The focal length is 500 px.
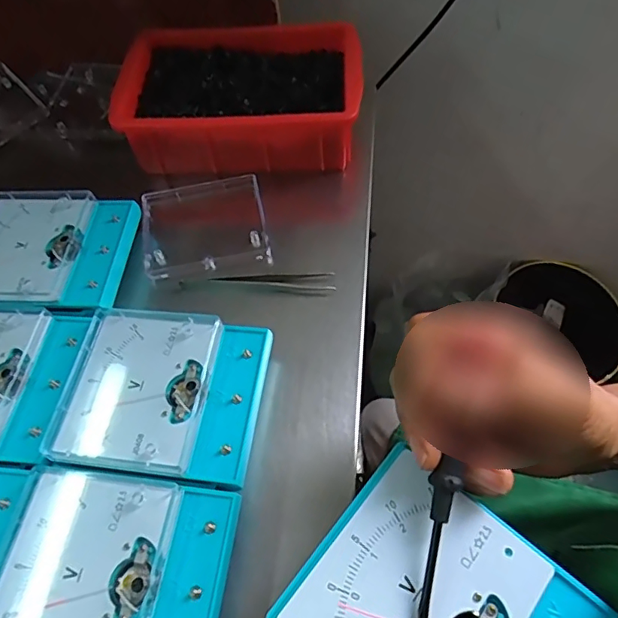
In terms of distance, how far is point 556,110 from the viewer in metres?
0.673

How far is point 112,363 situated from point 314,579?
0.180 m

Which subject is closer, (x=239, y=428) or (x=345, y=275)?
(x=239, y=428)

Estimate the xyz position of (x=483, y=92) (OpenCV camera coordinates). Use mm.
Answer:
(220, -272, 633)

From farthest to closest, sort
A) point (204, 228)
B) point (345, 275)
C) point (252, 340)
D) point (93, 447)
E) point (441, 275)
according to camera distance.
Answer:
1. point (441, 275)
2. point (204, 228)
3. point (345, 275)
4. point (252, 340)
5. point (93, 447)

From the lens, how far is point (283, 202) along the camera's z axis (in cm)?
45.9

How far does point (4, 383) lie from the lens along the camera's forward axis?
0.310 m

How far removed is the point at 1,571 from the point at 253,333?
0.180 metres

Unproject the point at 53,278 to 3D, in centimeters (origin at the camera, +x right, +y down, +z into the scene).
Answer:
(-17.9, -2.1, 35.3)

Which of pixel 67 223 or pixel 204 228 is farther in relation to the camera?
pixel 204 228

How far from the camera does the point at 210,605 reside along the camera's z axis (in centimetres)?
24.9

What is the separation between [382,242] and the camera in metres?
0.906

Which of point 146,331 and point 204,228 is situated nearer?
point 146,331

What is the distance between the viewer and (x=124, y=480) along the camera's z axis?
273mm

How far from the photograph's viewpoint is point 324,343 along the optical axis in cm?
35.5

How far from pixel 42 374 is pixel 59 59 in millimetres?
359

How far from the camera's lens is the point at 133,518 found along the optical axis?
265 mm

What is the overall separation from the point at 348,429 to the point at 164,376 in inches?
4.69

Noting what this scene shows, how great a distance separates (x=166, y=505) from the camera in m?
0.266

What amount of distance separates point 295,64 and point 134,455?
1.194 feet

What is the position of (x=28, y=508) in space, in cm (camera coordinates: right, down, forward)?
(-15.0, 10.7, 26.9)

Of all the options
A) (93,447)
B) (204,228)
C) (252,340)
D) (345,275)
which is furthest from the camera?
(204,228)

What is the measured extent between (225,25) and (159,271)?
242 millimetres
